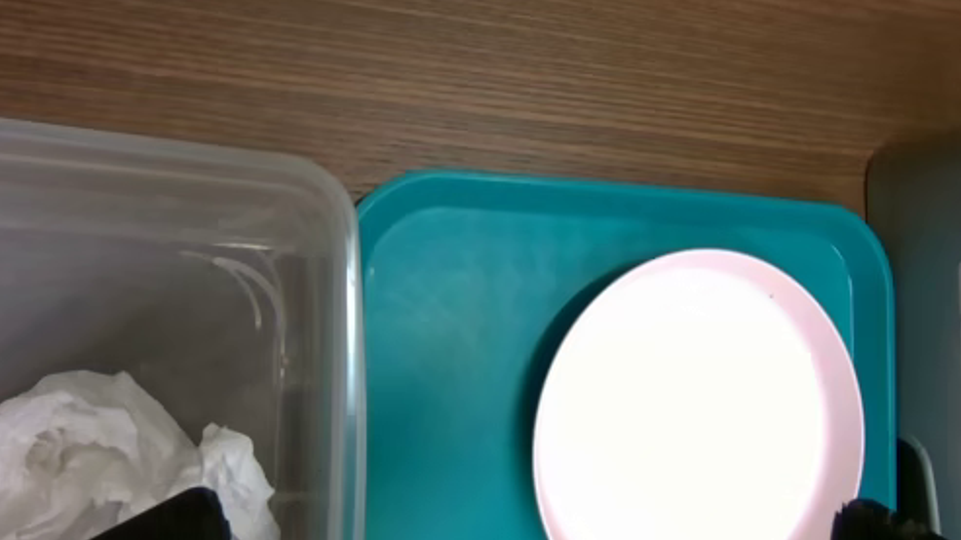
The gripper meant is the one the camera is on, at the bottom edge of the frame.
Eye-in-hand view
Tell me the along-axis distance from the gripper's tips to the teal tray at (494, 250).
In the gripper's forward direction, the gap from the tips to the teal tray measures 20.5cm.
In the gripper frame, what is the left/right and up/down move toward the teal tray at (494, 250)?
In the end effector's frame, pointing the fingers straight at the teal tray at (494, 250) calls for a shift of 1.7cm to the left and 3.7cm down.
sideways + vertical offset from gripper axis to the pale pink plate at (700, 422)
The alignment correction needed for the pale pink plate at (700, 422) in gripper coordinates is 8.7cm to the right and 12.7cm down.
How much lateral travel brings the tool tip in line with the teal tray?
Seen from the wrist camera, the teal tray is offset from the fingertips by 1.7cm to the left.
